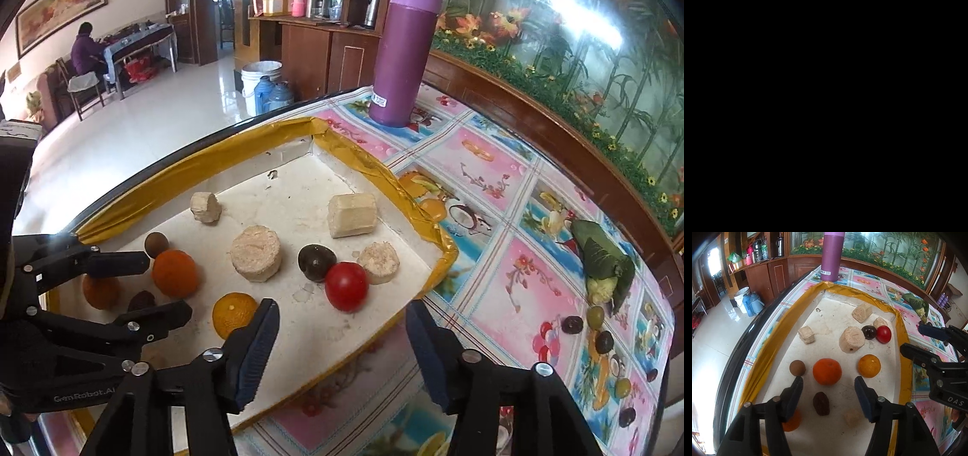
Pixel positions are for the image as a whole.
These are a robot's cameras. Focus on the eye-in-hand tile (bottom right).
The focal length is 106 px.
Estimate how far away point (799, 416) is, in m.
0.098
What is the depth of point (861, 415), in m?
0.115
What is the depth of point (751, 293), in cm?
105.1
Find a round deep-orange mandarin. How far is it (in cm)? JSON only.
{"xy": [827, 373], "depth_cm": 11.6}
